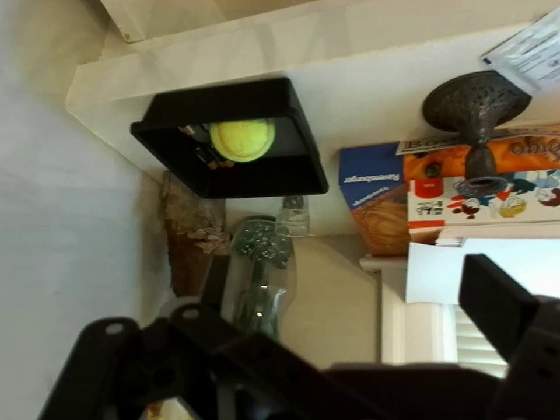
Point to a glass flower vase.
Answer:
(261, 273)

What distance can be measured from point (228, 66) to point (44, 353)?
0.35 metres

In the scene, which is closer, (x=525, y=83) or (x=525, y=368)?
(x=525, y=368)

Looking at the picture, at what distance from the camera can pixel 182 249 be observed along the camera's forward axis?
567 mm

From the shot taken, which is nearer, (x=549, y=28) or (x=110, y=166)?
(x=549, y=28)

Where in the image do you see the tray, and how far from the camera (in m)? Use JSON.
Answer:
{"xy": [224, 102], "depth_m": 0.378}

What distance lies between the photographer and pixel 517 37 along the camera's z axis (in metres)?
0.31

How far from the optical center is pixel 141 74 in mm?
429

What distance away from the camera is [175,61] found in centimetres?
41.9

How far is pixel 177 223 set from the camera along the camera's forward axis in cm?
55.9

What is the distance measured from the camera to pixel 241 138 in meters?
0.40

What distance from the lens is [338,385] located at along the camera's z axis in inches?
3.13

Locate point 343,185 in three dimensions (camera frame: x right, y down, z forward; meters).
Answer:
(0.071, -0.027, 0.481)

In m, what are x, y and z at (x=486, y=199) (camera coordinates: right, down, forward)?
(0.195, -0.010, 0.409)

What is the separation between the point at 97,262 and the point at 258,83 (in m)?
0.30

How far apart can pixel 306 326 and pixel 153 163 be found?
1.267ft

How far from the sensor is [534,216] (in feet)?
1.29

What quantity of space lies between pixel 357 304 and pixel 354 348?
0.239ft

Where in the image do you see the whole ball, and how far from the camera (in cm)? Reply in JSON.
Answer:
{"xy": [242, 140], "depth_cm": 39.8}

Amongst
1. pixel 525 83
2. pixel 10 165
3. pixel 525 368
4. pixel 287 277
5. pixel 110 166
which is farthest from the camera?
pixel 287 277
